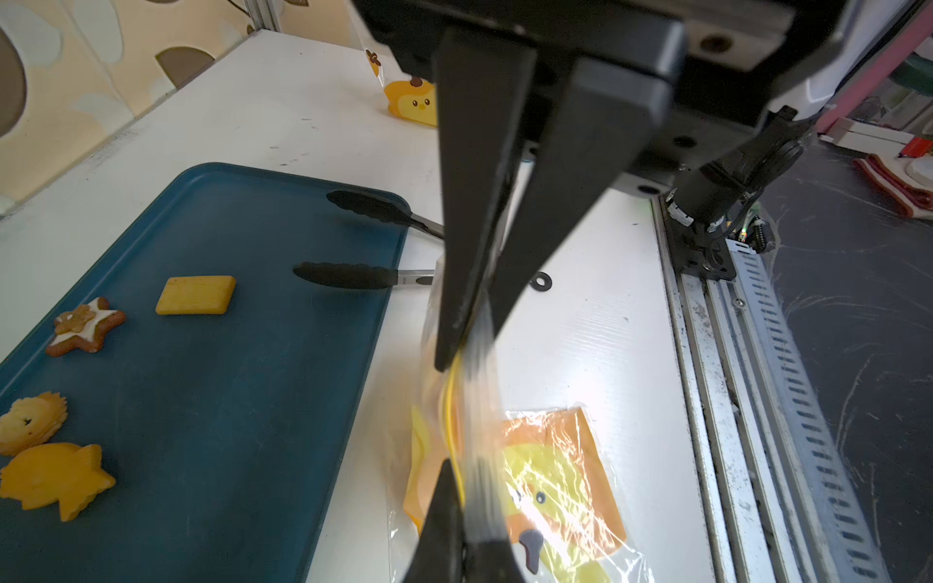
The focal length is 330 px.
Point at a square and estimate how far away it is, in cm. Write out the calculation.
Position in the image: (195, 295)
Endpoints: (195, 276), (196, 314)
Size in pixels = √((196 − 195)² + (314 − 276)²) = 38 px
True size ≈ 3.5 cm
Distance = focal length × true size / size in pixels = 330 × 3.5 / 38 = 30.4 cm
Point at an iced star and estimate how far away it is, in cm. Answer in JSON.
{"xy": [86, 326], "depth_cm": 26.3}
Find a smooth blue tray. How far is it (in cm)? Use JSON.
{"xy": [227, 404], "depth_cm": 25.4}
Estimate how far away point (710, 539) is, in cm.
24.6
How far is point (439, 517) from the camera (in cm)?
7.1
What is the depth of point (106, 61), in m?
0.414
